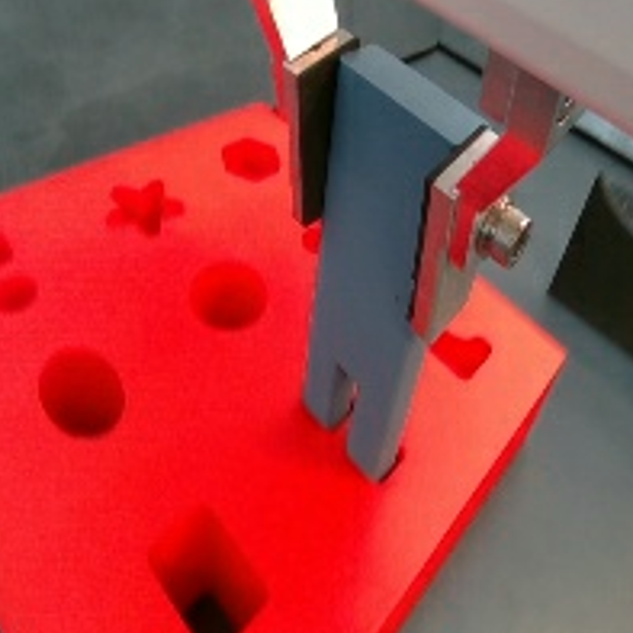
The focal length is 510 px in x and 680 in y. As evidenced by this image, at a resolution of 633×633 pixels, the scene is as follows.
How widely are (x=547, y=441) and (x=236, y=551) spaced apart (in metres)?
0.185

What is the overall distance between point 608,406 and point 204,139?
0.268 metres

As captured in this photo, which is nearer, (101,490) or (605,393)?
(101,490)

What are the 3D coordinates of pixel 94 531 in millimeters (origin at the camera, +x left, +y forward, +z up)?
(69, 157, -50)

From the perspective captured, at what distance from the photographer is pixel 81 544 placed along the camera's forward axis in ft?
0.504

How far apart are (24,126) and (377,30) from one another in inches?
13.13

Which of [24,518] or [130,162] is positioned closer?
[24,518]

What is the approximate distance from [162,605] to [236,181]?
0.594 feet

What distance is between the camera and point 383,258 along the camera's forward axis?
0.462 feet

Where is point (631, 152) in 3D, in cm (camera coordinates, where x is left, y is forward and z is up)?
(-31.5, 49.0, 12.3)

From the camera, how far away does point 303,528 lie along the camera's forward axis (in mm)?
166

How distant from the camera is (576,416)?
11.04 inches

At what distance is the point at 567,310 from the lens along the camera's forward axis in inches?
13.36

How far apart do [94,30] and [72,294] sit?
200 millimetres

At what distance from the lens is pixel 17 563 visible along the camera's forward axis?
14.8cm

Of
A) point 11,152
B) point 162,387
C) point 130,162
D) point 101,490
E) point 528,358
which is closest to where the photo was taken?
point 101,490

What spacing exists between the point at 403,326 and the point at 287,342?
3.21 inches

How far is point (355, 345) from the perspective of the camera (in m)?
0.162

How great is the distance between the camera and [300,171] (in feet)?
0.460

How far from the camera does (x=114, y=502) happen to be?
0.164 meters

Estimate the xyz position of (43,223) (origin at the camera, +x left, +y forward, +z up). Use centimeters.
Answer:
(12.6, 24.0, 3.2)

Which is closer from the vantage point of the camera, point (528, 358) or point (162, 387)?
point (162, 387)

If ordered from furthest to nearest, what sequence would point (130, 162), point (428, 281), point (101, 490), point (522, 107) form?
point (130, 162), point (101, 490), point (428, 281), point (522, 107)
